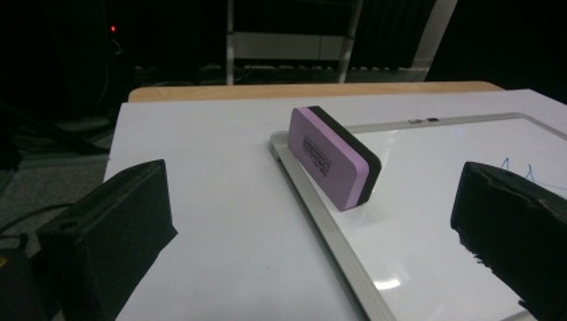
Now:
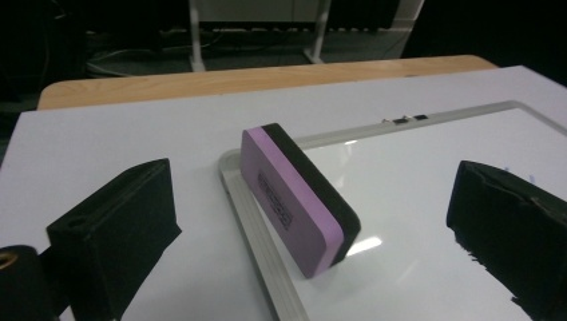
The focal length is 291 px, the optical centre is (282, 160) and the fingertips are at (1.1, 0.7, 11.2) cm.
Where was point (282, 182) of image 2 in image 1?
[324, 137]
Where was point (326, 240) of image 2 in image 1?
[357, 168]
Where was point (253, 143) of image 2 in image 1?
[301, 116]
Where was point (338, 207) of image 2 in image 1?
[365, 152]
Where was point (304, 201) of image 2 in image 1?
[340, 147]
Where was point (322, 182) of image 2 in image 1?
[353, 139]
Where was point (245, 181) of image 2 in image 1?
[290, 150]
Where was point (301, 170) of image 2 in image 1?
[338, 131]
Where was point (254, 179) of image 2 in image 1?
[299, 146]
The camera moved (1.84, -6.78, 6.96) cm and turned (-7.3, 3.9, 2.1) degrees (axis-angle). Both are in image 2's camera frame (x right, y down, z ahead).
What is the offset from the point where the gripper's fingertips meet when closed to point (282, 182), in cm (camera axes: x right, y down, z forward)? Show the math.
In image 1: (324, 137)
Lens distortion: small
With the camera's turn undone = (324, 137) rotated by (7.3, -3.9, -2.1) degrees = (303, 98)
Disparity in y = 98 - 182 = -84 px
Pixels from centre = 98 - 160 = -62 px
Depth = (focal length * move down - pixels from centre * move ahead) / disparity = (291 * (-6.78) - (-62) * 6.96) / (-84) = (-1972.98 - (-431.52)) / (-84) = -1541.46 / (-84) = 18.4 cm
Right of the camera = (x - centre x) * depth / focal length = (282 - 282) * 18.4 / 291 = 0.0 cm
Down from the camera = (y - centre y) * depth / focal length = (182 - 160) * 18.4 / 291 = 1.4 cm
Offset = (right, down, depth) - fingertips = (0.0, 1.4, 18.4) - (1.1, 0.7, 11.2) = (-1.1, 0.7, 7.2) cm
Would closing now pinch that exact spot? no
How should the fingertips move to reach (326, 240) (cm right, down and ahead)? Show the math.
In image 1: (357, 168)
Lens distortion: small
With the camera's turn undone = (357, 168) rotated by (7.3, -3.9, -2.1) degrees = (336, 129)
Disparity in y = 129 - 240 = -111 px
Pixels from centre = 129 - 160 = -31 px
Depth = (focal length * move down - pixels from centre * move ahead) / disparity = (291 * (-6.78) - (-31) * 6.96) / (-111) = (-1972.98 - (-215.76)) / (-111) = -1757.22 / (-111) = 15.8 cm
Right of the camera = (x - centre x) * depth / focal length = (326 - 282) * 15.8 / 291 = 2.4 cm
Down from the camera = (y - centre y) * depth / focal length = (240 - 160) * 15.8 / 291 = 4.3 cm
Offset = (right, down, depth) - fingertips = (2.4, 4.3, 15.8) - (1.1, 0.7, 11.2) = (1.3, 3.6, 4.6) cm
Would closing now pinch that exact spot? no
